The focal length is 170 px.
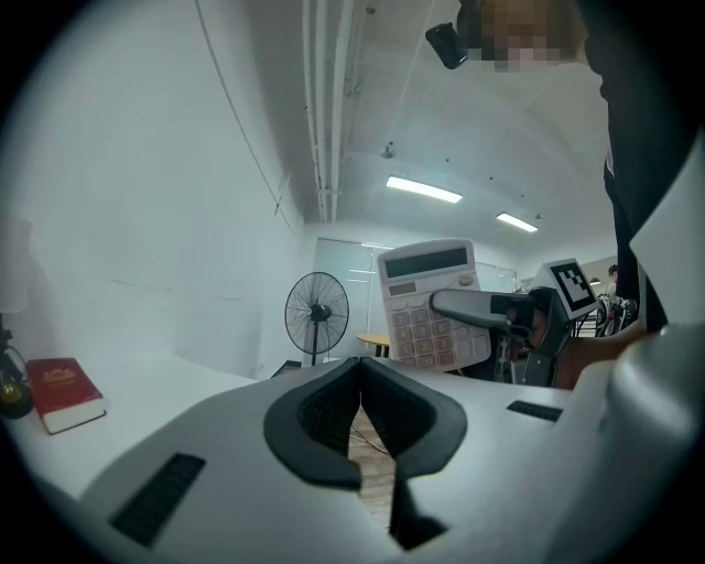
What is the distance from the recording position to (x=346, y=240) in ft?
10.038

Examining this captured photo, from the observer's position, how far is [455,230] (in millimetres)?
3492

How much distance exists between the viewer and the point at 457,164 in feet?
7.431

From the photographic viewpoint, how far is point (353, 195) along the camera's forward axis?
3.108 metres

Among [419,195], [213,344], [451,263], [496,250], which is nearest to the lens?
[451,263]

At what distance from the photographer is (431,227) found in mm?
3408

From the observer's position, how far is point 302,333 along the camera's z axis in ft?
5.548

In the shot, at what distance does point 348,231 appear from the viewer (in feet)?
10.125

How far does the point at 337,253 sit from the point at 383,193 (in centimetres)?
148.7

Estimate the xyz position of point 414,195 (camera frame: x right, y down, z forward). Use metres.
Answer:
(1.196, -1.667, 2.960)

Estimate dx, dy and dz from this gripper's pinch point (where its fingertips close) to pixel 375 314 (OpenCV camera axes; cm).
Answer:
(36.6, 54.9, 276.0)

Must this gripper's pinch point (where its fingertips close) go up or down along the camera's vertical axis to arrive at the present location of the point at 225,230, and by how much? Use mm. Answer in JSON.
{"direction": "up", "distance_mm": 372}

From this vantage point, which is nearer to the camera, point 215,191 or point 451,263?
point 451,263

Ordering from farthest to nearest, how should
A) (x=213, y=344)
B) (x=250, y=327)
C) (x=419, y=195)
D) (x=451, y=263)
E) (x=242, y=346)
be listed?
(x=419, y=195) > (x=250, y=327) > (x=242, y=346) > (x=213, y=344) > (x=451, y=263)

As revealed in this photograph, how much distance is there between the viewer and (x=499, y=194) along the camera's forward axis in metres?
2.585

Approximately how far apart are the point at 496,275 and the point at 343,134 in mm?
4349

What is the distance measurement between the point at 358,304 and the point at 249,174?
238.9 centimetres

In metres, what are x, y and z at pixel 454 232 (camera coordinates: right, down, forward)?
(2.355, -1.109, 3.482)

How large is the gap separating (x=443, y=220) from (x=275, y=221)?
3.501 m

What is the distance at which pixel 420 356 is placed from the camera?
0.600ft

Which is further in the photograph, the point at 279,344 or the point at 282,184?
the point at 279,344

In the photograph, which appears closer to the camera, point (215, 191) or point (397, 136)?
point (215, 191)

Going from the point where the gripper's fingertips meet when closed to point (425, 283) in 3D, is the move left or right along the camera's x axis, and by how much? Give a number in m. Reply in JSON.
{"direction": "right", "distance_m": 0.076}

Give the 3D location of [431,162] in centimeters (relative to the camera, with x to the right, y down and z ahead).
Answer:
(131.9, -201.0, 234.1)

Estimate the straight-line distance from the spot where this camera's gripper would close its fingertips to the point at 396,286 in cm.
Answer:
10.6

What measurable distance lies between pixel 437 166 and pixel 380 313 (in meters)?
2.794

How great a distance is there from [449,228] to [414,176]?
154.2 centimetres
